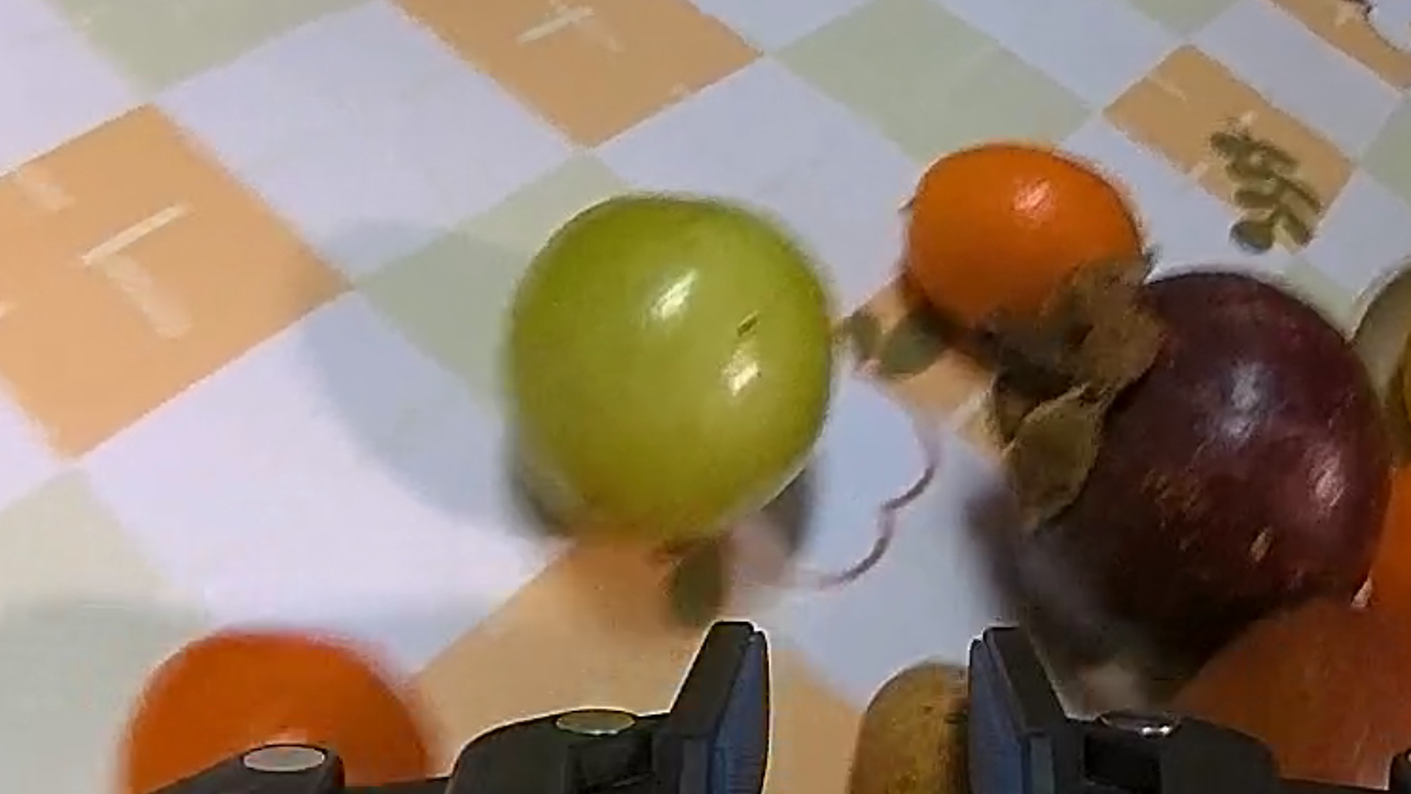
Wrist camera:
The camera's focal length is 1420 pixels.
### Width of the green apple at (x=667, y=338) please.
1.7 in

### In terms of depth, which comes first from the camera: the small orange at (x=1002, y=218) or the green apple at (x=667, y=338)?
the green apple

